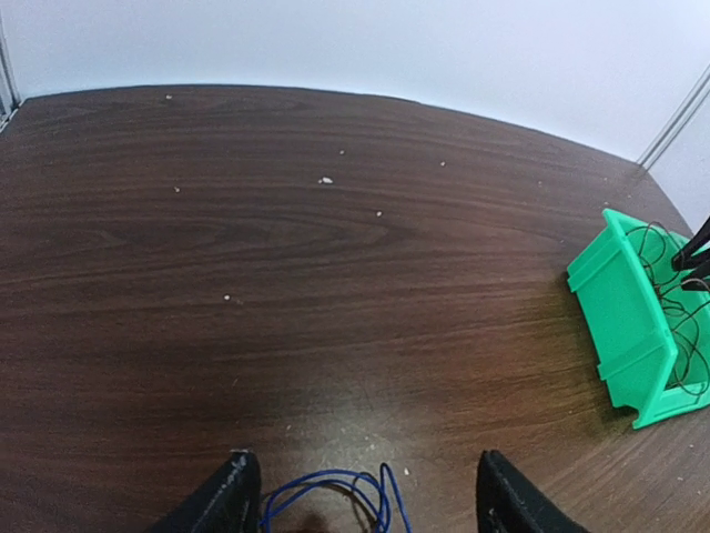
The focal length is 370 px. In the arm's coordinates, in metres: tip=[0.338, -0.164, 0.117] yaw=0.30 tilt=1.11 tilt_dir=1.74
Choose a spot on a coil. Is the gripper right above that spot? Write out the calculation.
Coil: pixel (334, 501)
Spot straight below the gripper: (316, 497)
Error right in the picture ≈ 0.010 m
Error up in the picture ≈ -0.001 m
Picture right, in the arm's axes = (cos(yaw), sin(yaw)) = (cos(0.30), sin(0.30)) = (0.955, 0.296)
Picture up, in the arm's axes = (-sin(yaw), cos(yaw)) = (-0.296, 0.955)
Move = error right × picture right + error up × picture up = 0.010 × (0.955, 0.296) + (-0.001) × (-0.296, 0.955) = (0.010, 0.002) m
Goal = tip + move = (0.338, -0.164) + (0.010, 0.002) = (0.348, -0.162) m
Distance to move = √(0.010² + 0.002²) = 0.010 m
Lined up (within 0.02 m)? 0.010 < 0.02, so yes
